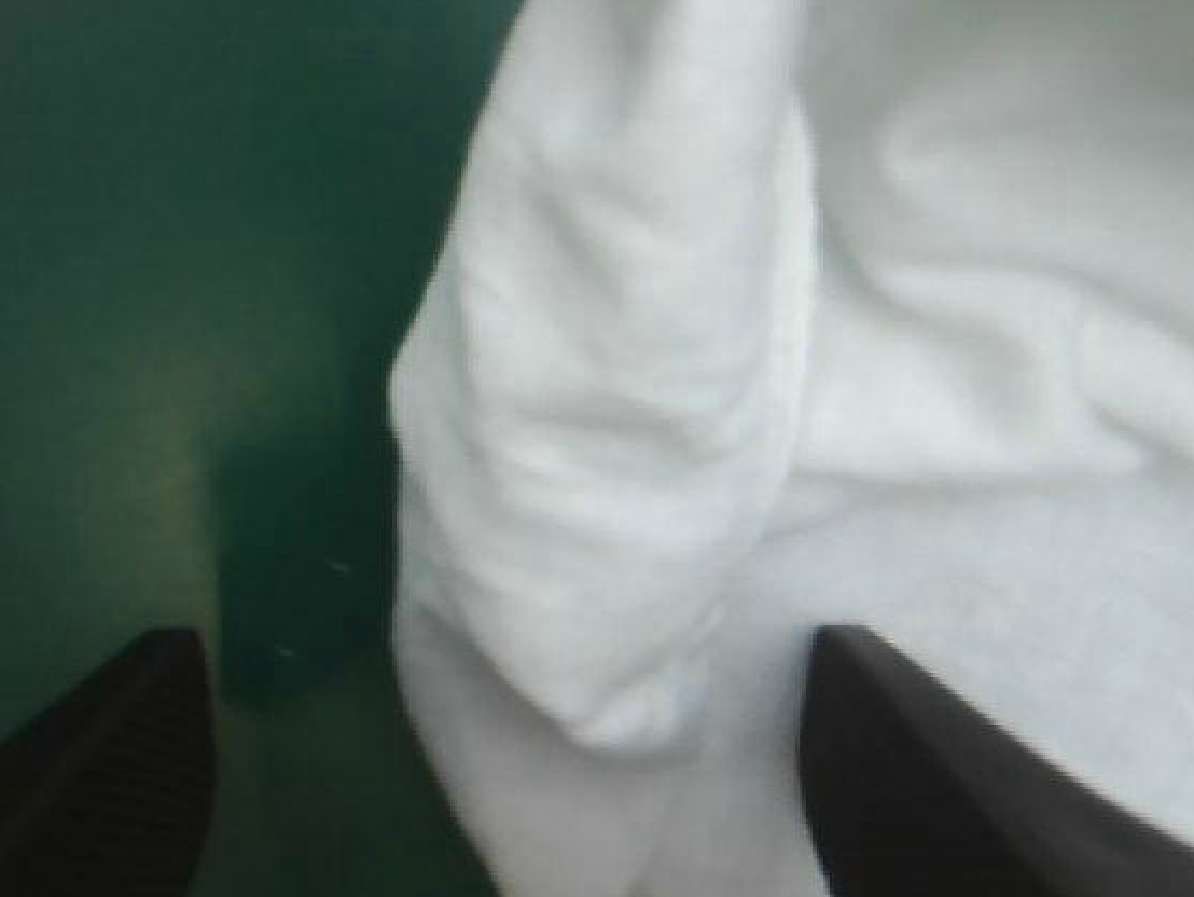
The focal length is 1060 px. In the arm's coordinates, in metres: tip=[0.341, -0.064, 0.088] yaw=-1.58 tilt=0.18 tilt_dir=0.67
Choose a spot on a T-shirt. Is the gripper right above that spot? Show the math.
T-shirt: at (623, 479)
Spot straight below the gripper: (520, 703)
Offset right in the picture ~ 0.012 m
Offset up in the picture ~ 0.033 m
Picture right, in the arm's axes = (cos(yaw), sin(yaw)) = (cos(-1.58), sin(-1.58)) = (-0.009, -1.000)
Picture up, in the arm's axes = (-sin(yaw), cos(yaw)) = (1.000, -0.009)
Move = offset right * picture right + offset up * picture up = 0.012 * (-0.009, -1.000) + 0.033 * (1.000, -0.009) = (0.033, -0.012) m
Goal = tip + move = (0.341, -0.064) + (0.033, -0.012) = (0.374, -0.076) m
Length of the move = sqrt(0.033**2 + (-0.012)**2) = 0.035 m
Lined up (within 0.02 m)? 0.035 >= 0.02, so no
